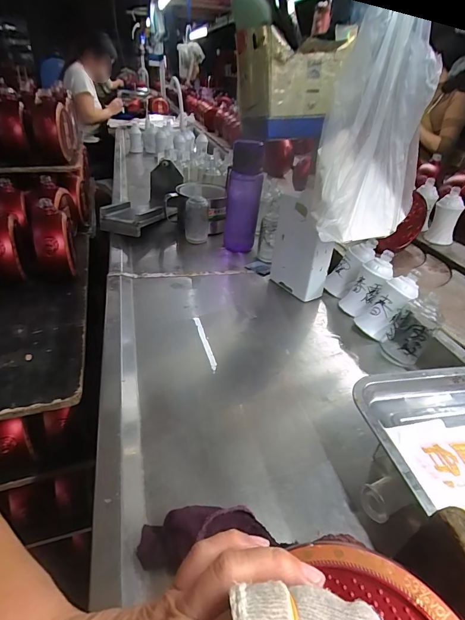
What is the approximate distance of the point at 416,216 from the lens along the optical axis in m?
0.76

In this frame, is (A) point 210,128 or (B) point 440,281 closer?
(B) point 440,281

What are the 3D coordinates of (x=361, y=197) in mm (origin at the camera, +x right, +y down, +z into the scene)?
(175, -152, 483)

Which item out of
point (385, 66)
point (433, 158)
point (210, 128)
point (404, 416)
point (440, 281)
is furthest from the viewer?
point (210, 128)

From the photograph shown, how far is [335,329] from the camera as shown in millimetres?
643

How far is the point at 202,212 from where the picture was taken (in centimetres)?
79.6

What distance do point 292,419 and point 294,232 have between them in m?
0.39

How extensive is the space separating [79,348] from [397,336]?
0.49 meters

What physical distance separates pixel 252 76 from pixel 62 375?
51.3 cm

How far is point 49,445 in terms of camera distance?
0.56 m

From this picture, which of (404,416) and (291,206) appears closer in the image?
(404,416)

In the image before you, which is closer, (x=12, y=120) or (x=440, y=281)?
(x=440, y=281)

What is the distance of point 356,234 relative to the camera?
1.664 ft

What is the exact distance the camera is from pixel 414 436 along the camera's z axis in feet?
1.15

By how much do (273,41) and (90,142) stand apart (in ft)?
7.37

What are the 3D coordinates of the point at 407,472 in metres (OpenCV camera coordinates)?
(0.146, 0.135, 0.297)

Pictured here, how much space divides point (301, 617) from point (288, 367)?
0.62 meters

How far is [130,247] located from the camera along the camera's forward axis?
80.6 cm

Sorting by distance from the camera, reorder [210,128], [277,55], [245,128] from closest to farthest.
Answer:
1. [277,55]
2. [245,128]
3. [210,128]

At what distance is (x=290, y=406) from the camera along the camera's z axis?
75.8 cm

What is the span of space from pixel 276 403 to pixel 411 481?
1.587 feet

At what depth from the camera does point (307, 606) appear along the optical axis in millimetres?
149

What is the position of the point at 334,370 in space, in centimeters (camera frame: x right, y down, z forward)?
(14.4, 8.5, 50.3)
